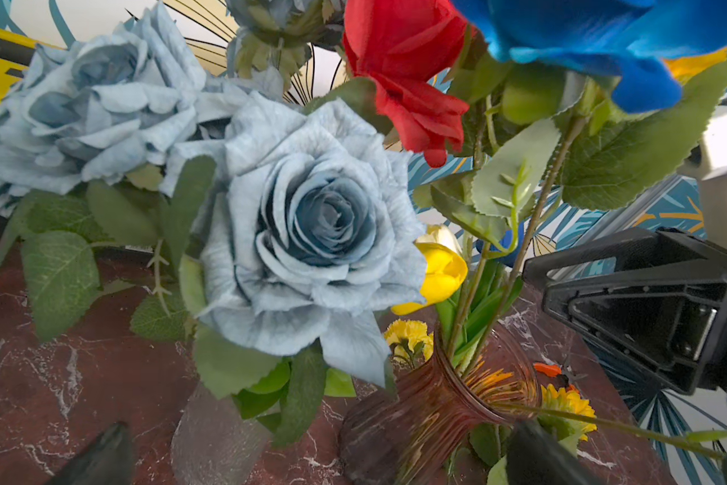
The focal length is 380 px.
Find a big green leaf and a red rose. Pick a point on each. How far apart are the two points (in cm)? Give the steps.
Big green leaf: pixel (56, 252), depth: about 15.3 cm
Red rose: pixel (405, 27), depth: about 16.3 cm
Gap in the image plane: about 17.0 cm
Depth gap = 16.3 - 15.3 = 1.0 cm
Total distance = sqrt(gap in the image plane^2 + depth gap^2) = sqrt(17.0^2 + 1.0^2) = 17.0 cm
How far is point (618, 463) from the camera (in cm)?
58.7
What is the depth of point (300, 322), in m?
0.119
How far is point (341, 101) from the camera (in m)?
0.151
